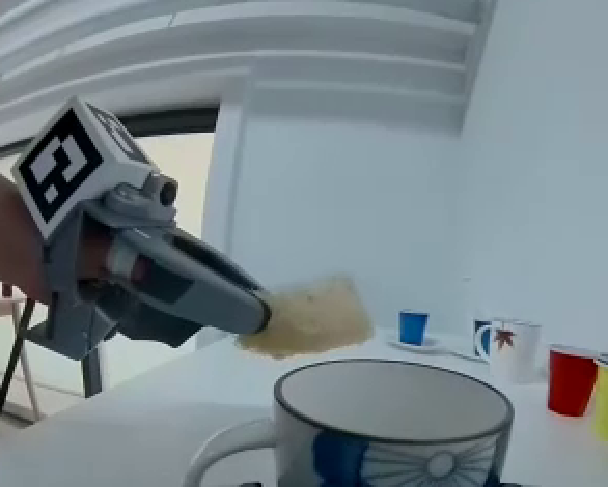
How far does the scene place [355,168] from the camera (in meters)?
1.350

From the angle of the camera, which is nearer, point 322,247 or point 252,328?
point 252,328

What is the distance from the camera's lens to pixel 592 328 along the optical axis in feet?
1.048

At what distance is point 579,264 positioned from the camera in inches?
15.06

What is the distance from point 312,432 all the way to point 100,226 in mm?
188

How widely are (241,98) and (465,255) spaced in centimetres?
120.4

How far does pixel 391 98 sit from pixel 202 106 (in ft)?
3.380

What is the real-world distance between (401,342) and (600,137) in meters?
0.547

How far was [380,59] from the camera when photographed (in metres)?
1.416

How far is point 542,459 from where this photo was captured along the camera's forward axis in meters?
0.160

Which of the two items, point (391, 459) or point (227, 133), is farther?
point (227, 133)

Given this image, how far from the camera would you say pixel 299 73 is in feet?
4.836

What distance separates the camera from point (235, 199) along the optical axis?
4.723 feet

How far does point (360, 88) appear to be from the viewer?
4.629 ft

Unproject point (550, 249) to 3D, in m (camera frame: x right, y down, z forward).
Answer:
(0.456, -0.013, 0.477)

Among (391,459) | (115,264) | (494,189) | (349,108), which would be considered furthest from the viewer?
(349,108)

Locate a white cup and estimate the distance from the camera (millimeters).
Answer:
(391,485), 45 millimeters

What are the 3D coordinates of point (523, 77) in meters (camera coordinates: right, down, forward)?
(0.535, -0.475, 0.681)
